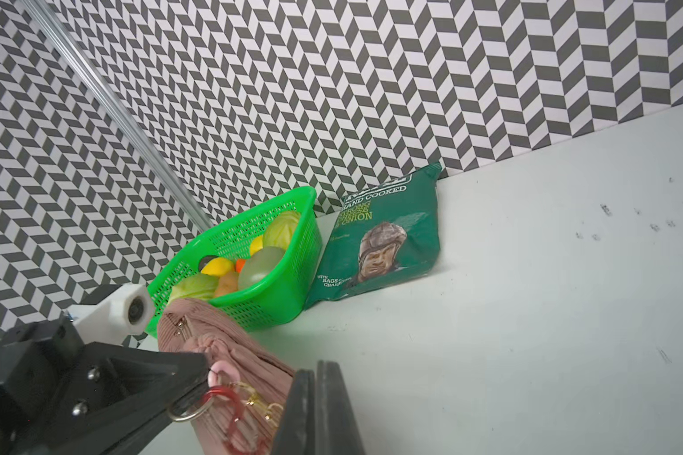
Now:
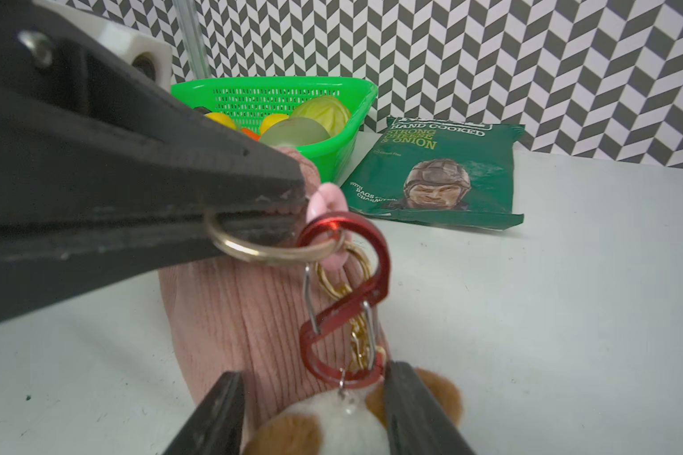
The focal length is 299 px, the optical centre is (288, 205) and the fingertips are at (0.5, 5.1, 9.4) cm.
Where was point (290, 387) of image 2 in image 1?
out of view
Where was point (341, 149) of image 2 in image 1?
[294, 260]
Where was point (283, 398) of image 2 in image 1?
out of view
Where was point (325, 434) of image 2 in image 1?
out of view
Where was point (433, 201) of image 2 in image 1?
[377, 267]
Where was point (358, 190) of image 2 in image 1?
[324, 280]
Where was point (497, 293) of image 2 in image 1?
[432, 331]
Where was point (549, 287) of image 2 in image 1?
[469, 310]
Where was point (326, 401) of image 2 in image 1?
out of view
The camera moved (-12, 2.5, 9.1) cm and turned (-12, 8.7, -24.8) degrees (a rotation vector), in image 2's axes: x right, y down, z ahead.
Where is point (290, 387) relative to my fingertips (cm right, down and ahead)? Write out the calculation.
Same point in image 1: out of view, so can't triangulate
Depth ≈ 9.3 cm
Right of the camera ≈ 0.0 cm
Down from the camera ≈ 5.3 cm
From the fingertips = (right, down, depth) − fingertips = (0.0, 5.3, 9.3) − (0.5, 5.1, 9.4) = (-0.5, 0.2, -0.1) cm
Between the fingers? yes
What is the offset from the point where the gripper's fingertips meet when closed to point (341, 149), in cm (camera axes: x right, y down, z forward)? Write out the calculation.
Same point in image 1: (294, 260)
Lens distortion: small
With the camera's turn undone = (294, 260) rotated by (12, -8.7, 24.8) degrees = (240, 187)
Disparity in x = 240 − 341 = -101 px
Pixels from centre = 240 − 288 = -48 px
Depth = (focal length × move right − pixels from centre × move ahead) / disparity = (299 × (-12) − (-48) × 9.1) / (-101) = (-3588 − (-436.8)) / (-101) = -3151.2 / (-101) = 31.2 cm
Right of the camera ≈ 5.5 cm
Down from the camera ≈ -5.5 cm
From the fingertips = (right, down, depth) − fingertips = (5.5, -5.5, 31.2) − (0.5, 5.1, 9.4) = (5.0, -10.6, 21.8) cm
Between the fingers? no
